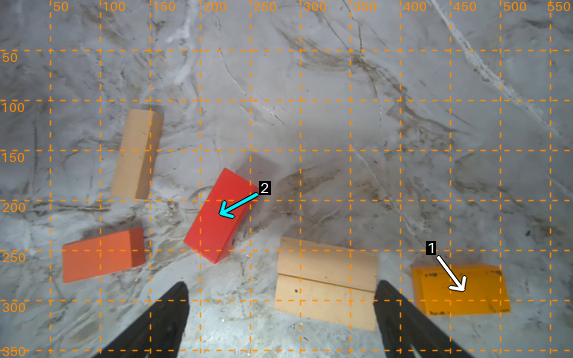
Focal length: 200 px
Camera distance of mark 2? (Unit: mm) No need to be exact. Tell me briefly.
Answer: The camera is 149 mm from mark 2.
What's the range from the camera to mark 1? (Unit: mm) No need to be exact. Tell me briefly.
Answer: I'd estimate 144 mm.
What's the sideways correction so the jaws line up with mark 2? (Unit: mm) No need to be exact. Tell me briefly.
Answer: My estimate is 43 mm left.
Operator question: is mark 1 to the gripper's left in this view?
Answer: nope
